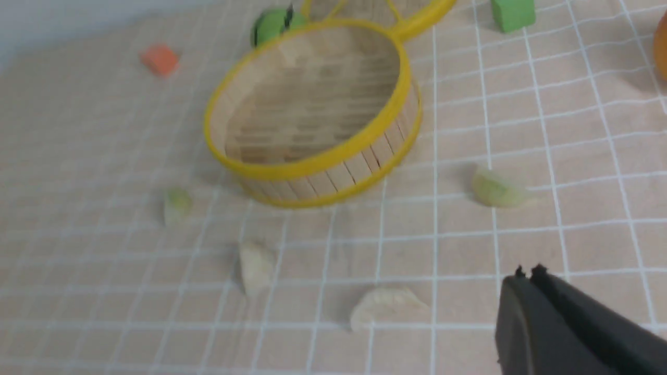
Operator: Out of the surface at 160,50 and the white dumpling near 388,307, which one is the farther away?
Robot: surface at 160,50
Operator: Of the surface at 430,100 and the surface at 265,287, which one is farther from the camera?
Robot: surface at 430,100
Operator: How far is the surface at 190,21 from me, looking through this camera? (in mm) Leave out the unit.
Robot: 804
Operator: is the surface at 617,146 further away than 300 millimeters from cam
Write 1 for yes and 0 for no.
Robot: 1
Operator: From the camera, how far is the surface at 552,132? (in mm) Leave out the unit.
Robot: 432
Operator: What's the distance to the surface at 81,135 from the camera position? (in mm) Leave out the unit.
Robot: 709
